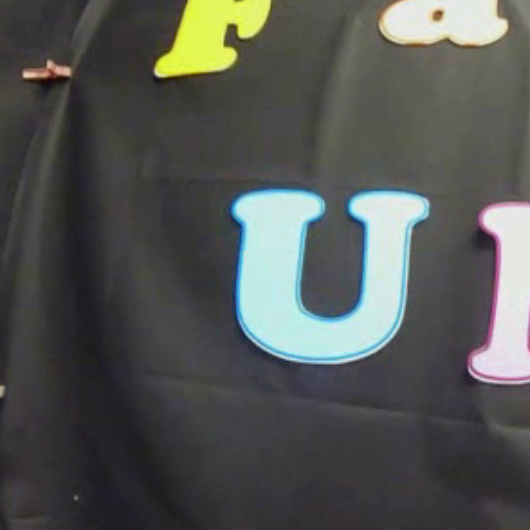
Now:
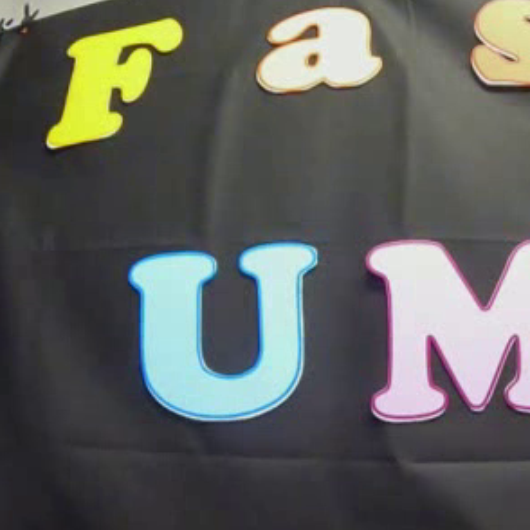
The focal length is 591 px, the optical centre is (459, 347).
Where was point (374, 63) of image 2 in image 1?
[500, 26]
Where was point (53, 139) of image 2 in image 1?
[161, 69]
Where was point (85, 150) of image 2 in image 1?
[196, 82]
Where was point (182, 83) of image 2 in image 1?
[302, 26]
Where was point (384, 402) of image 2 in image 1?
[481, 362]
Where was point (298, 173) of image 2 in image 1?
[415, 125]
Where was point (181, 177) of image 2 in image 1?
[295, 117]
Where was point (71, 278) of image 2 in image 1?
[169, 206]
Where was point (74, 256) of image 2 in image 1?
[175, 185]
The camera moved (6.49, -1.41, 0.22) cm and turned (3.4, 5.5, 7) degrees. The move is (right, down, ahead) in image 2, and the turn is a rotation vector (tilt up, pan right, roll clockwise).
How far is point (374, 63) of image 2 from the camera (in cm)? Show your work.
Match in image 1: (500, 26)
Lens distortion: too large to triangulate
Depth by eye ≈ 94.7 cm
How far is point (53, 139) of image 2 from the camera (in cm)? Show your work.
Match in image 1: (161, 69)
Lens distortion: too large to triangulate
Depth by eye ≈ 89.6 cm
